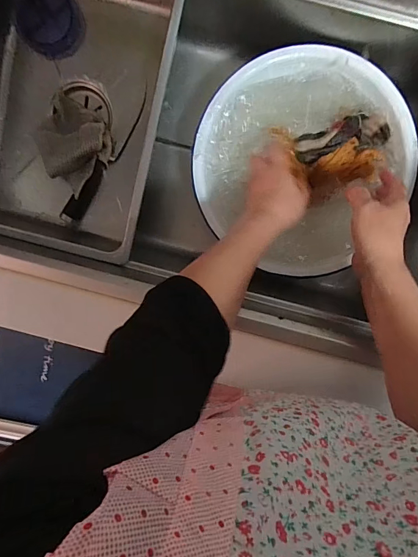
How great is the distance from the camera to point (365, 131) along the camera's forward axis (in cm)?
51.5

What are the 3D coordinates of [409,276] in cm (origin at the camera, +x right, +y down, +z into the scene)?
(20.4, -0.2, 36.8)

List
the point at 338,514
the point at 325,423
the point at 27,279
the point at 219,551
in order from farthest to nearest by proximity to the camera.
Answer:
1. the point at 27,279
2. the point at 325,423
3. the point at 338,514
4. the point at 219,551

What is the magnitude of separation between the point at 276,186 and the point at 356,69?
0.19 meters

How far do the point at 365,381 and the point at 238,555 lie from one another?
0.935ft

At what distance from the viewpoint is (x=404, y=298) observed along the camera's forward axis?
1.168 feet

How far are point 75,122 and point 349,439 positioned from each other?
1.771 ft

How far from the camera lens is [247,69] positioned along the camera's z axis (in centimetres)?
49.0

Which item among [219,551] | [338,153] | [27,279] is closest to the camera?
[219,551]

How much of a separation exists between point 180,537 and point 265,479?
0.06m

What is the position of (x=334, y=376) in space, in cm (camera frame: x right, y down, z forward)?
(13.8, 10.8, 39.7)

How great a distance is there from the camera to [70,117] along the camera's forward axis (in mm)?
552

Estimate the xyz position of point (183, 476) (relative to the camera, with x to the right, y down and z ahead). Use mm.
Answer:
(-11, 91, 167)

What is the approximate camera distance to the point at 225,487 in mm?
173

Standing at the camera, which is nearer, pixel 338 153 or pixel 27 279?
pixel 27 279

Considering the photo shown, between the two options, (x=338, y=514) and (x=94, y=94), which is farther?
(x=94, y=94)

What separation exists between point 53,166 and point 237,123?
26.1 centimetres

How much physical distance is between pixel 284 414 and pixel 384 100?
0.44 metres

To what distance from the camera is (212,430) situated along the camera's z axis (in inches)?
8.43

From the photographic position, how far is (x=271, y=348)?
410 mm

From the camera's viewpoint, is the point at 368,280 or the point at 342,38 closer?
the point at 368,280

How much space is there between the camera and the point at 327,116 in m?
0.51

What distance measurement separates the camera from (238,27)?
547mm
